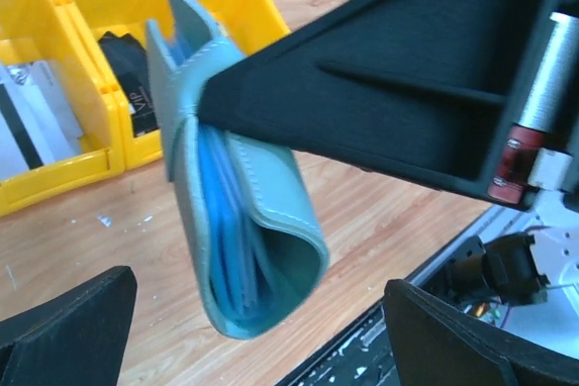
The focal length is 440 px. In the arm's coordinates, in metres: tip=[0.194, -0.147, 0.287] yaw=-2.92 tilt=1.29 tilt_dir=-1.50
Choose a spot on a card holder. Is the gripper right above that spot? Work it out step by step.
Card holder: pixel (260, 254)
Spot straight below the gripper: (255, 282)
Offset right in the picture ≈ -0.010 m
Offset up in the picture ≈ 0.001 m
Picture right, in the arm's axes = (cos(yaw), sin(yaw)) = (cos(-2.92), sin(-2.92)) = (-0.976, -0.220)
Picture up, in the arm's axes = (-sin(yaw), cos(yaw)) = (0.220, -0.976)
Move = offset right * picture right + offset up * picture up = -0.010 * (-0.976, -0.220) + 0.001 * (0.220, -0.976) = (0.010, 0.001) m
Target = tip + move = (0.194, -0.147) + (0.010, 0.001) = (0.204, -0.146) m
Distance to move = sqrt(0.010^2 + 0.001^2) = 0.010 m
Lined up (within 0.02 m)? 0.010 < 0.02, so yes
